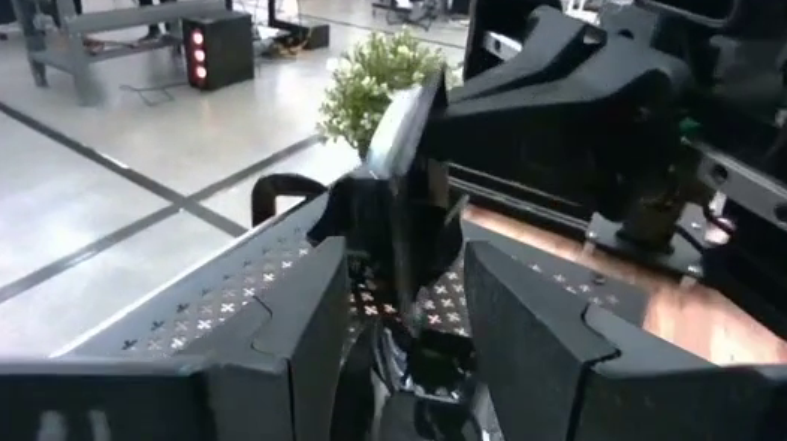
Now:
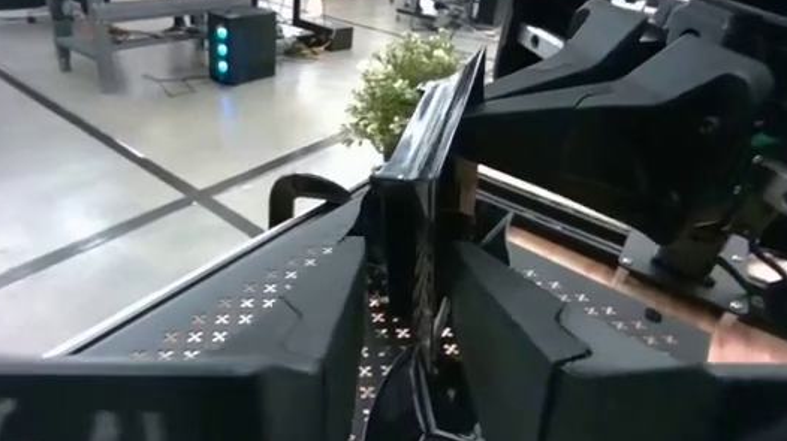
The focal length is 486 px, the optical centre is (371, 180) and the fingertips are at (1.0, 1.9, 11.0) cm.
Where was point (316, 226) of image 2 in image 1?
[292, 222]
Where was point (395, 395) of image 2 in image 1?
[365, 357]
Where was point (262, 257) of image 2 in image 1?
[244, 255]
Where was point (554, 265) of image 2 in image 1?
[526, 246]
